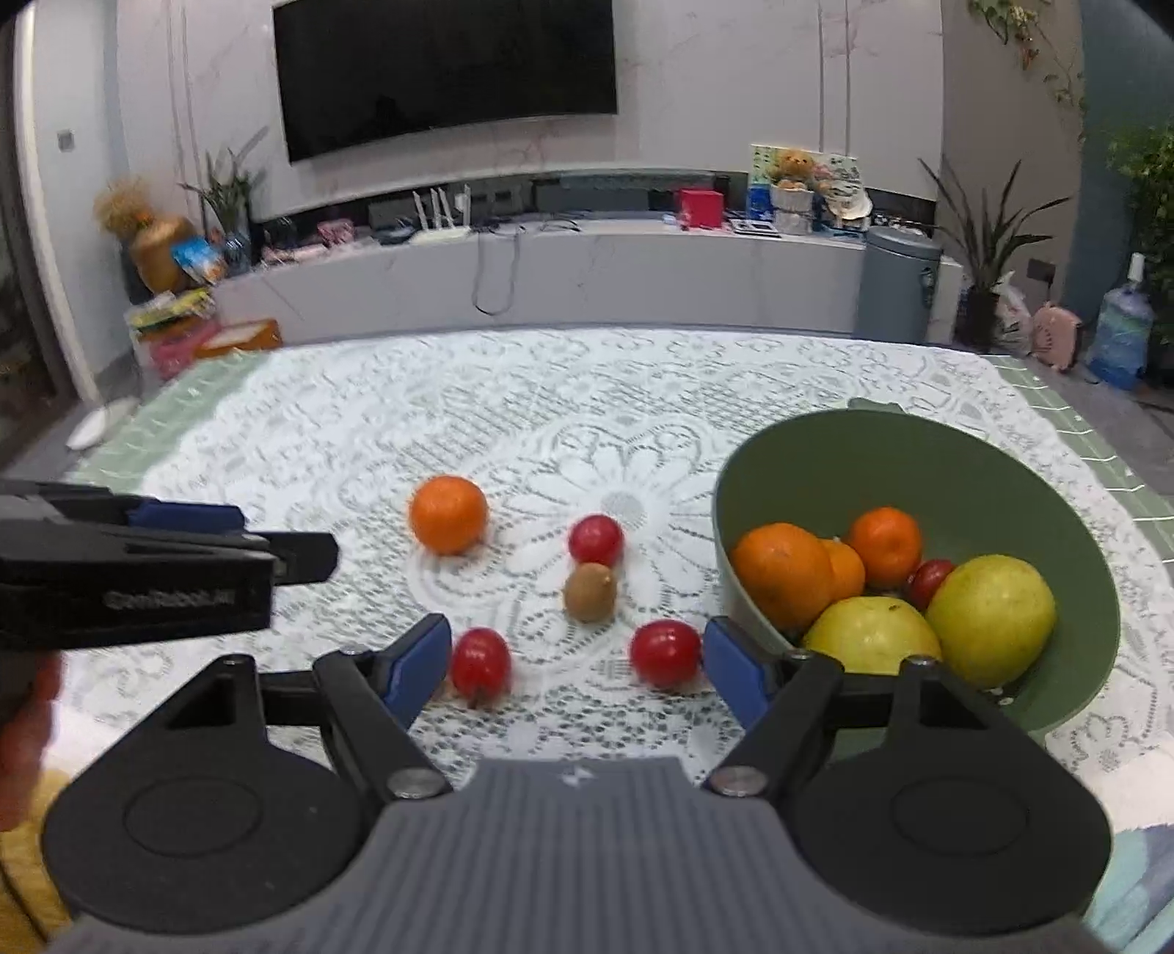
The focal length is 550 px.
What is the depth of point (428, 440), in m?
0.425
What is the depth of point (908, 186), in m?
1.507
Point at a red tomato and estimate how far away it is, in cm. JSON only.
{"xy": [666, 647], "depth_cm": 23.0}
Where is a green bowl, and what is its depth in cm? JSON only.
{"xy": [813, 472], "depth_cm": 27.5}
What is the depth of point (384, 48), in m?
1.329
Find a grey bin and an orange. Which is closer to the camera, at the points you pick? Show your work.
Grey bin: pixel (899, 279), depth ≈ 130.5 cm
Orange: pixel (446, 511), depth ≈ 29.8 cm
Depths: 29.8 < 130.5
Answer: orange
